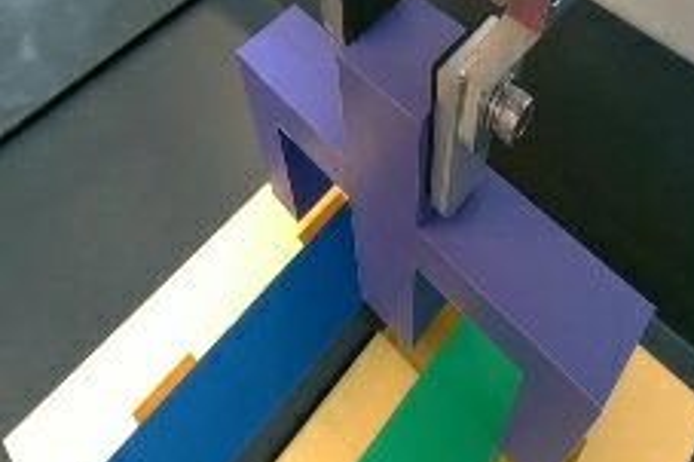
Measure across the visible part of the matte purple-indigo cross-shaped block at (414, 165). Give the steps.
Actual size: about 15.4 cm
Endpoints: (286, 14), (606, 392)
Size in the image = sqrt((606 - 286)^2 + (392 - 14)^2) = 495 px
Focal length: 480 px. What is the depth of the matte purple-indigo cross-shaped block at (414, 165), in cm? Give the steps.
Distance = focal length * actual size / size in the image = 480 * 15.4 / 495 = 14.9 cm
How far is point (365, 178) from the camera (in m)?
0.155
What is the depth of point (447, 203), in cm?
13.5
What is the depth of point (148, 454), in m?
0.186
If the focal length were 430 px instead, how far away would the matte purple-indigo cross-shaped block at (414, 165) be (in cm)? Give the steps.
Distance = focal length * actual size / size in the image = 430 * 15.4 / 495 = 13.4 cm
